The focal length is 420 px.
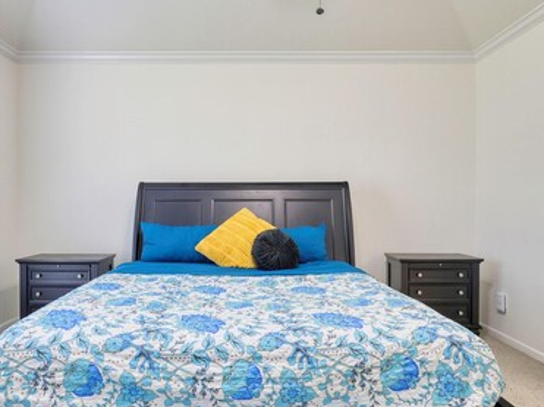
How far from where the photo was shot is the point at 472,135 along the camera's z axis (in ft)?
14.4

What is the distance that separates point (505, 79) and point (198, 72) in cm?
286

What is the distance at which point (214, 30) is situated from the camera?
3966mm

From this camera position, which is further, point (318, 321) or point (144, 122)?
point (144, 122)

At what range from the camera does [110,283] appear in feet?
8.06

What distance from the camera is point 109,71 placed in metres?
4.11

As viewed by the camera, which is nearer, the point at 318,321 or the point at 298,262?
the point at 318,321

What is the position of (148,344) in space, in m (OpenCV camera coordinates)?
(-0.48, 0.54, 1.54)

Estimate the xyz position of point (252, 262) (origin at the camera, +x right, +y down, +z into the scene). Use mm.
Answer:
(-161, 471, 3262)

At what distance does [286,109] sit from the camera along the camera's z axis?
425 cm

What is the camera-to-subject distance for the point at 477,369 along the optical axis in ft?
5.34

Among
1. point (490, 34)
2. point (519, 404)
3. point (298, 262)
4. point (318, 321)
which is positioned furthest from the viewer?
point (490, 34)

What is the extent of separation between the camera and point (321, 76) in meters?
4.28

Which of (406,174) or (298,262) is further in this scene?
(406,174)

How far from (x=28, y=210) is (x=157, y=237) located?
157 cm

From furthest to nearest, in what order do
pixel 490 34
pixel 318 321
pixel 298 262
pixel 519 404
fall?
pixel 490 34 > pixel 298 262 > pixel 519 404 > pixel 318 321

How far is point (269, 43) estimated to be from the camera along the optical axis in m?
4.12

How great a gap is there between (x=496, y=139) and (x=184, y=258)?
3094 mm

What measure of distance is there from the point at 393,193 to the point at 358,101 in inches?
39.4

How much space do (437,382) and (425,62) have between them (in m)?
3.57

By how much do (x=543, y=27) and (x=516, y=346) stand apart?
2653 millimetres

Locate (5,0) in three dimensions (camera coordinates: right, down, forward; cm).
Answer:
(-230, -174, 345)

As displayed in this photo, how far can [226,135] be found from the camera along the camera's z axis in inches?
165
